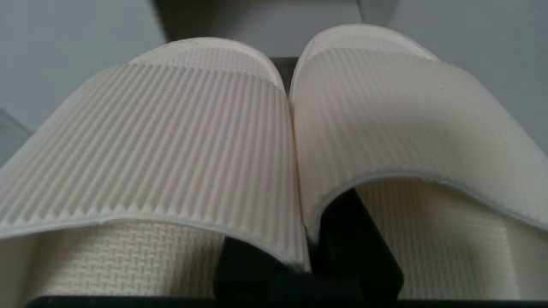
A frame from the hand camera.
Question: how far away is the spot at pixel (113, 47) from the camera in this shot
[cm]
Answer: 29.3

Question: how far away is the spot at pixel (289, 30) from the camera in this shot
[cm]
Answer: 40.5

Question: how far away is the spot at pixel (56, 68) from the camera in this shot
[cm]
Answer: 31.3

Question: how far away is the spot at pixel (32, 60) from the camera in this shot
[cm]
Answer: 30.2

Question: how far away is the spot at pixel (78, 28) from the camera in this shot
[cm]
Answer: 27.3

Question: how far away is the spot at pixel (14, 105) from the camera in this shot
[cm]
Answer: 36.0

